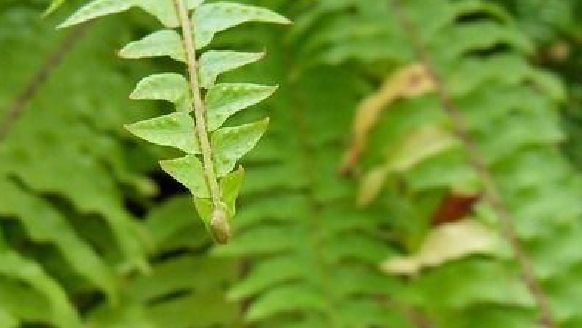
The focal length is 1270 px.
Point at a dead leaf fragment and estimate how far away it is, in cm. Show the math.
Pixel: (446, 247)
Edge pixels: (381, 268), (494, 231)
Size in pixels = sqrt((494 - 381)^2 + (268 - 231)^2) = 119 px
True size ≈ 3.0 cm
Depth = focal length * true size / size in pixels = 1270 * 3.0 / 119 = 32.0 cm
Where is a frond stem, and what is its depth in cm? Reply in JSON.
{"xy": [327, 293], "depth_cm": 33.4}
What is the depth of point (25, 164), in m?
0.343
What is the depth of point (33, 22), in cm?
38.7
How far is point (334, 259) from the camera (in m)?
0.340
